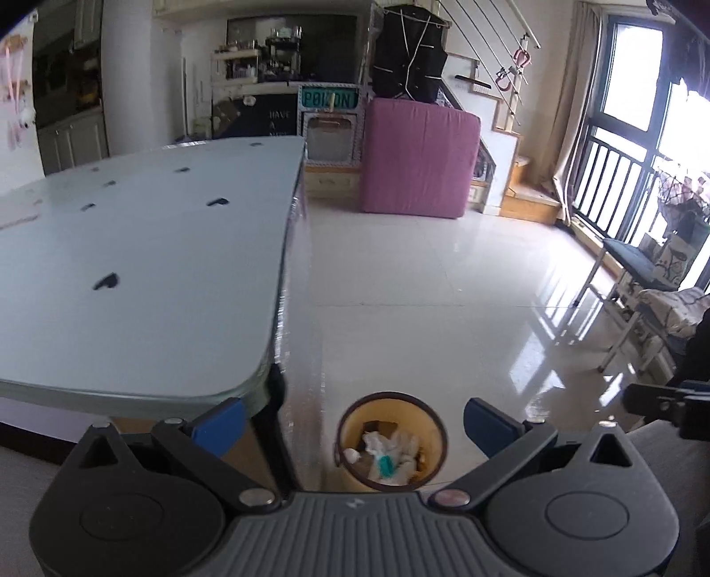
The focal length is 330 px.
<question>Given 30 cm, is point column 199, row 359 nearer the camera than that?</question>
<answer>Yes.</answer>
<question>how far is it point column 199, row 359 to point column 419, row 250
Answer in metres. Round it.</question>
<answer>Just about 1.77 m.</answer>
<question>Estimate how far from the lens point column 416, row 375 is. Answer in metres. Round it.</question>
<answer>1.17 m.</answer>
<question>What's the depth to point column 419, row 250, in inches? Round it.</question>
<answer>Its depth is about 72 in.</answer>
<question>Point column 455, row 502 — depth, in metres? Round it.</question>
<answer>0.06 m.</answer>
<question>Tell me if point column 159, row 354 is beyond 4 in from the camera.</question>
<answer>Yes.</answer>
